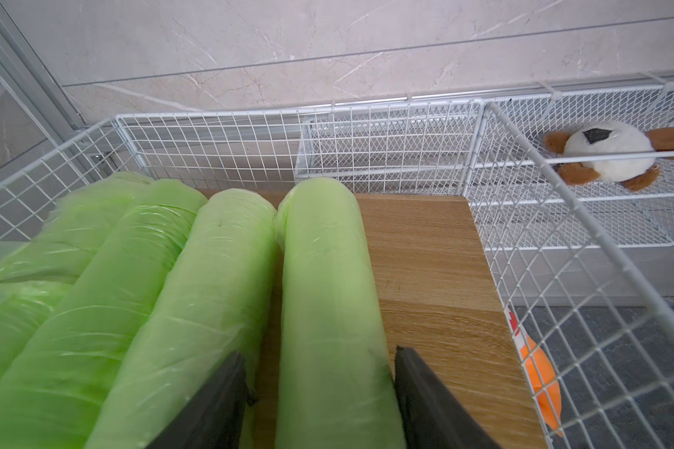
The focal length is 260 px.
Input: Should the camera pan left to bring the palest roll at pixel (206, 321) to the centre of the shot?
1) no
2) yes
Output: 2)
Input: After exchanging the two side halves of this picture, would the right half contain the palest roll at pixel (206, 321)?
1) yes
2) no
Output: 1)
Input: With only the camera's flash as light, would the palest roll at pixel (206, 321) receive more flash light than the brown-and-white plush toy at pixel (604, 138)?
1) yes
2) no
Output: 1)
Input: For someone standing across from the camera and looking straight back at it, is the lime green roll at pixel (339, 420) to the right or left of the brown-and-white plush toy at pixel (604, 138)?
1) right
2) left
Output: 1)
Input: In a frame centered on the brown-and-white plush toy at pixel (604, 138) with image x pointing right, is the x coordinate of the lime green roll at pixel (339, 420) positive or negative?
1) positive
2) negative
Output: 2)
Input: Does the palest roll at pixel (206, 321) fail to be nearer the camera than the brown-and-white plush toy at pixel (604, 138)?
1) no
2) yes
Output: 1)
